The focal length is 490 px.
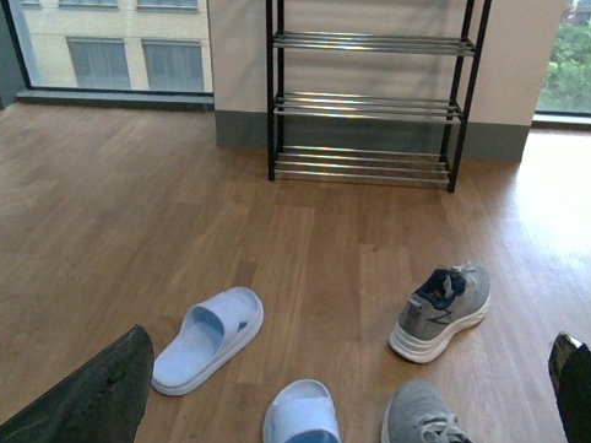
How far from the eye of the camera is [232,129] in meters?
1.502

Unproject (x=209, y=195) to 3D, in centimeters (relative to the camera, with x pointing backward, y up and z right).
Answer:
(-125.6, 6.5, -22.0)

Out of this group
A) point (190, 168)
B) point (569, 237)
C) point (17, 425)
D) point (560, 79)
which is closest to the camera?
point (17, 425)

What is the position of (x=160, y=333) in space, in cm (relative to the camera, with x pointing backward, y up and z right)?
(-82.3, -18.9, -22.9)

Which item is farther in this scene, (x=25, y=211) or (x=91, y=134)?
(x=91, y=134)

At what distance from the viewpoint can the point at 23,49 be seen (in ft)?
6.475

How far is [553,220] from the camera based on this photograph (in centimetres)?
114.7

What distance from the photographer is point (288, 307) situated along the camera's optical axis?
0.877 metres

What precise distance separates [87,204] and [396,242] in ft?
2.491

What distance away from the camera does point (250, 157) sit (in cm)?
146.8

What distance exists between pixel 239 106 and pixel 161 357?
3.012 feet

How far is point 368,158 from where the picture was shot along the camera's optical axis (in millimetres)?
1452

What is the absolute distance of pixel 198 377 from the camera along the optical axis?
71.0 centimetres

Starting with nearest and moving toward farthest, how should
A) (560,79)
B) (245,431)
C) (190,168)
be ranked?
1. (245,431)
2. (190,168)
3. (560,79)

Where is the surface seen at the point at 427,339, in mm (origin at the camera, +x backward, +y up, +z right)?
(-755, -185, 206)

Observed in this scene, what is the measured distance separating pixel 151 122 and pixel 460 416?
4.798ft

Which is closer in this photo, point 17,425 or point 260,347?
point 17,425

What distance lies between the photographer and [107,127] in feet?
5.622

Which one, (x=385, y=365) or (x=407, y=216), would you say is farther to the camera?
(x=407, y=216)

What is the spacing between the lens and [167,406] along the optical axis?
69.3cm

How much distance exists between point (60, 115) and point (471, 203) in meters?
1.478

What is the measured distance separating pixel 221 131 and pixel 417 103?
0.590 m

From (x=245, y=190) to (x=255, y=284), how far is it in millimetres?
401
